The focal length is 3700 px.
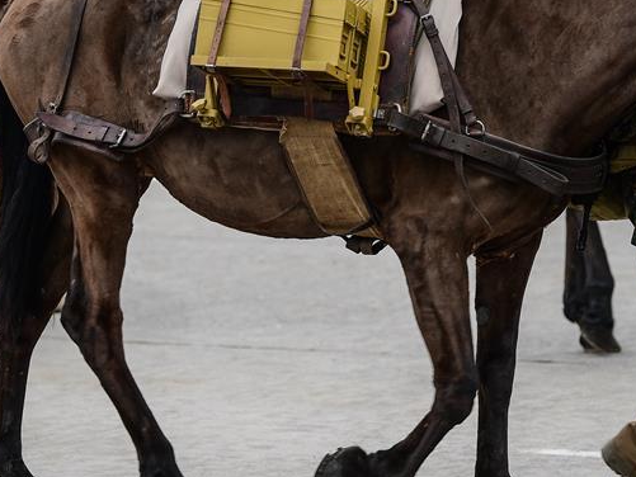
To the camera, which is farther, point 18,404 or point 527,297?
point 527,297

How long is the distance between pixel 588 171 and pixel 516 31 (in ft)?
1.45

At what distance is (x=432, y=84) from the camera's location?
33.4 ft

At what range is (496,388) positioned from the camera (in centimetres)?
1086

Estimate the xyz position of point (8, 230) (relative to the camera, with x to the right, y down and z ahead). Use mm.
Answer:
(-995, -27, 11914)

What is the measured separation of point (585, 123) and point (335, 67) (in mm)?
745

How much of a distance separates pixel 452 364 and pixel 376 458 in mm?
408

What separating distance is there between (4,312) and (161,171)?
2.87ft

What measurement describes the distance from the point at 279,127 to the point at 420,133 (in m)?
0.63

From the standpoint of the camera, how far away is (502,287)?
35.8ft

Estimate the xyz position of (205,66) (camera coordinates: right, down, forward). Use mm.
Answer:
(-316, -481, 10359)

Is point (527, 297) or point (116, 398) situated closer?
point (116, 398)

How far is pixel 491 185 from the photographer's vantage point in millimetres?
10169

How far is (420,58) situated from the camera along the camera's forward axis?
10248 mm

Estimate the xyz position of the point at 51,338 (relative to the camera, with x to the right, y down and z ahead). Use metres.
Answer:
(-1.23, 0.46, 17.10)

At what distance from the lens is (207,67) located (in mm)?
10359

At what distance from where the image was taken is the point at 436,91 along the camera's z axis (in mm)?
10154

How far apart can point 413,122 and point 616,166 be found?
0.76 m

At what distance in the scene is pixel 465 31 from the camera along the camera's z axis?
10325mm

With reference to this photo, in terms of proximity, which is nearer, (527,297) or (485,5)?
(485,5)

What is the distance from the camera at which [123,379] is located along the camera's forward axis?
444 inches
